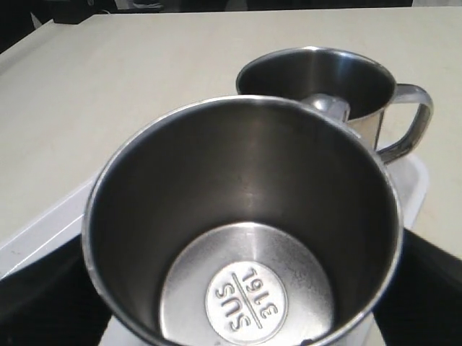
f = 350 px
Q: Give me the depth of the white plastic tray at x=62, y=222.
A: 22.7 cm
